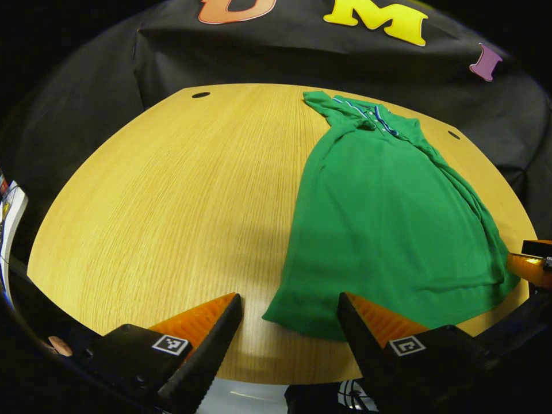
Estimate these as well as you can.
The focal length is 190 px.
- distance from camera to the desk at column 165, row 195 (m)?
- 0.177 meters
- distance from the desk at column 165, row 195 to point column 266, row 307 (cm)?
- 16.3 centimeters
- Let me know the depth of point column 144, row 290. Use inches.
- 4.5 inches
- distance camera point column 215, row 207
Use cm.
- 17.2 centimeters
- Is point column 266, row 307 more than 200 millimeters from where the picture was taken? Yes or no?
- no
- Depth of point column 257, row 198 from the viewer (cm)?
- 18.0 centimeters
